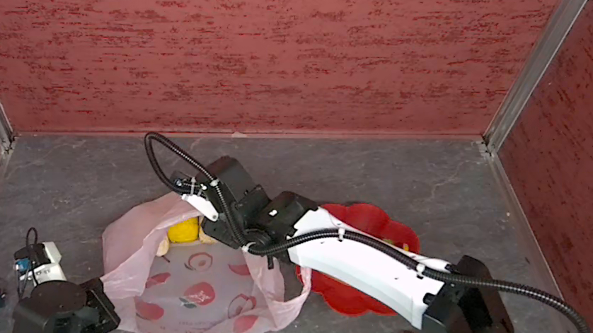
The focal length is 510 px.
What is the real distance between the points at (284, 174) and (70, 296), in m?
0.713
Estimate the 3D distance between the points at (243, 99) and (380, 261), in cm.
70.6
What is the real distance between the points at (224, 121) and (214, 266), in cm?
39.3
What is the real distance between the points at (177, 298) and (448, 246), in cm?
56.0
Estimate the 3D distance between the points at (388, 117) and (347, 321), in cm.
53.3
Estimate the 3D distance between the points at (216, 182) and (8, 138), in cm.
80.5
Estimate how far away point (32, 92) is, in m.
1.173
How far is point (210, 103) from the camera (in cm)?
118.9
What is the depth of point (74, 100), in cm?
119.8
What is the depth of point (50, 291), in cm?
54.9
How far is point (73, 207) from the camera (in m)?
1.107
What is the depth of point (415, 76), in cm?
113.5
